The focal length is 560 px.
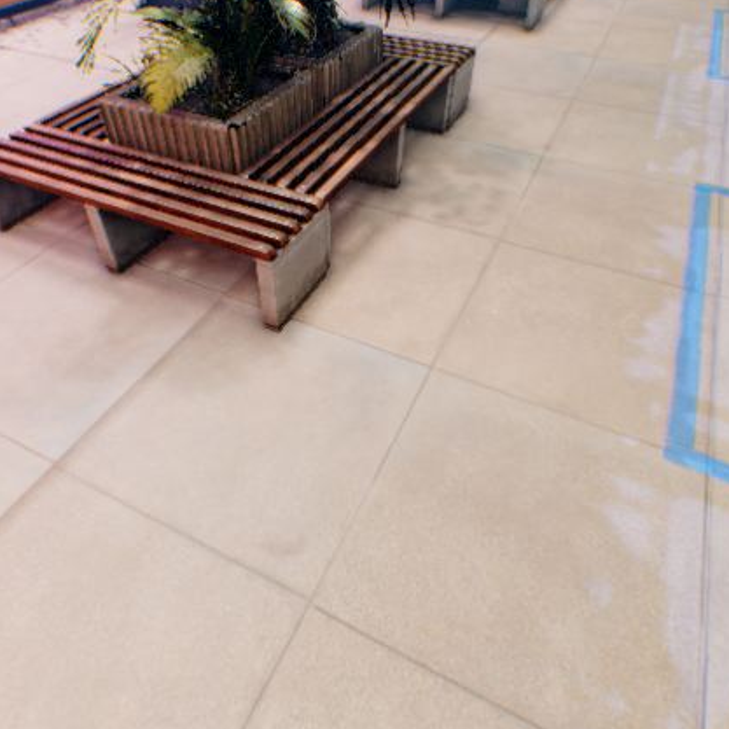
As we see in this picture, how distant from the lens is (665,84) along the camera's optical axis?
6.56m

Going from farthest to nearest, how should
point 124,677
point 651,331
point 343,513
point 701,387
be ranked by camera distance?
point 651,331, point 701,387, point 343,513, point 124,677

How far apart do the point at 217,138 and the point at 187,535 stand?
8.21 ft

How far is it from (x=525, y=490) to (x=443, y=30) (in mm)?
7411

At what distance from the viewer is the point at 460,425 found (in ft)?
10.2

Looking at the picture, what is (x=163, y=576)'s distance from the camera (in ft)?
8.13

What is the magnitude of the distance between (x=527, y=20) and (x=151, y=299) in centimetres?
702

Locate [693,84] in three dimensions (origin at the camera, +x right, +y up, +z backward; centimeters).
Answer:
(379, 327, -657)

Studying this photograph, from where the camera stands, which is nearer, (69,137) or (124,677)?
(124,677)

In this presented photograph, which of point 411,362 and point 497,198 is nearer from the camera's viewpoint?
point 411,362

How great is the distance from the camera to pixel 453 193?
4785mm

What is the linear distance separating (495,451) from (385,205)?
2473 millimetres

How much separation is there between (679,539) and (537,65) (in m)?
6.26

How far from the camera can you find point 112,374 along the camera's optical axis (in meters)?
3.26

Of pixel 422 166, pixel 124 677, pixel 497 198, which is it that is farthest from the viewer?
pixel 422 166

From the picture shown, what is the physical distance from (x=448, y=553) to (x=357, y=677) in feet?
2.15

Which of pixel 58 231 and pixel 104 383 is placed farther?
pixel 58 231

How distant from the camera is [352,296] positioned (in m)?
3.82

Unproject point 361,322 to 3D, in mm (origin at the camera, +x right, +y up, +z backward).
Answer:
(-32, 285, -3641)

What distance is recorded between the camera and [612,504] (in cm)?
282

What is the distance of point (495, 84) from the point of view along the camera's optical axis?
6494 mm

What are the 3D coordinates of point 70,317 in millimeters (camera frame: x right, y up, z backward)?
(-1954, 321, -3588)

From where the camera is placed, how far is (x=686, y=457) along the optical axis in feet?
9.91
